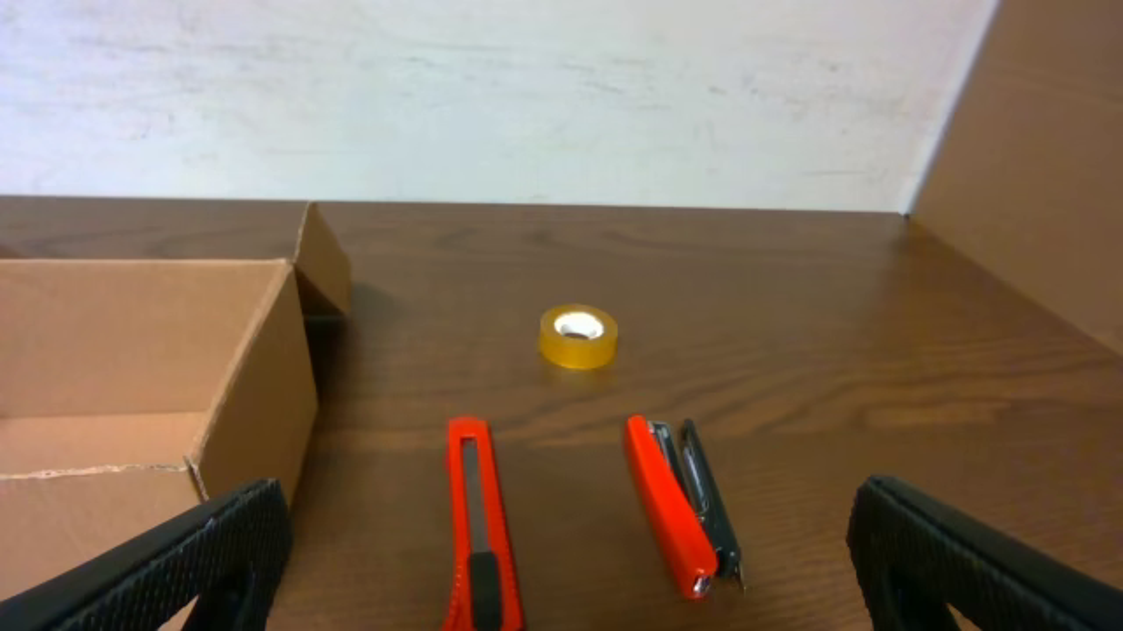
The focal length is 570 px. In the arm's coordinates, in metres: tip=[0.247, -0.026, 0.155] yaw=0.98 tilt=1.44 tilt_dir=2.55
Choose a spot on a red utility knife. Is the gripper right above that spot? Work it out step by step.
Red utility knife: at (485, 553)
Spot straight below the gripper: below the picture
Gap right in the picture ~ -0.024 m
Gap up in the picture ~ 0.101 m
Picture right, in the arm's axes = (cos(yaw), sin(yaw)) = (cos(0.98), sin(0.98)) = (0.557, 0.830)
Picture up, in the arm's axes = (-sin(yaw), cos(yaw)) = (-0.830, 0.557)
Move = gap right * picture right + gap up * picture up = -0.024 * (0.557, 0.830) + 0.101 * (-0.830, 0.557) = (-0.097, 0.036) m
Goal = tip + move = (0.247, -0.026) + (-0.097, 0.036) = (0.150, 0.010) m
Distance to move = sqrt((-0.097)**2 + 0.036**2) = 0.103 m
Lined up (within 0.02 m)? 0.103 >= 0.02, so no
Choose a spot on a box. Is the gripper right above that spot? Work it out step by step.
Box: at (158, 388)
Spot straight below the gripper: below the picture
Gap right in the picture ~ -0.217 m
Gap up in the picture ~ 0.181 m
Picture right, in the arm's axes = (cos(yaw), sin(yaw)) = (cos(0.98), sin(0.98)) = (0.557, 0.830)
Picture up, in the arm's axes = (-sin(yaw), cos(yaw)) = (-0.830, 0.557)
Move = gap right * picture right + gap up * picture up = -0.217 * (0.557, 0.830) + 0.181 * (-0.830, 0.557) = (-0.271, -0.079) m
Goal = tip + move = (0.247, -0.026) + (-0.271, -0.079) = (-0.024, -0.105) m
Distance to move = sqrt((-0.271)**2 + (-0.079)**2) = 0.282 m
Lined up (within 0.02 m)? 0.282 >= 0.02, so no
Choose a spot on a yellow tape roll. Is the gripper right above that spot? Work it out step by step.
Yellow tape roll: at (579, 332)
Spot straight below the gripper: below the picture
Gap right in the picture ~ 0.023 m
Gap up in the picture ~ 0.285 m
Picture right, in the arm's axes = (cos(yaw), sin(yaw)) = (cos(0.98), sin(0.98)) = (0.557, 0.830)
Picture up, in the arm's axes = (-sin(yaw), cos(yaw)) = (-0.830, 0.557)
Move = gap right * picture right + gap up * picture up = 0.023 * (0.557, 0.830) + 0.285 * (-0.830, 0.557) = (-0.224, 0.178) m
Goal = tip + move = (0.247, -0.026) + (-0.224, 0.178) = (0.023, 0.152) m
Distance to move = sqrt((-0.224)**2 + 0.178**2) = 0.286 m
Lined up (within 0.02 m)? 0.286 >= 0.02, so no
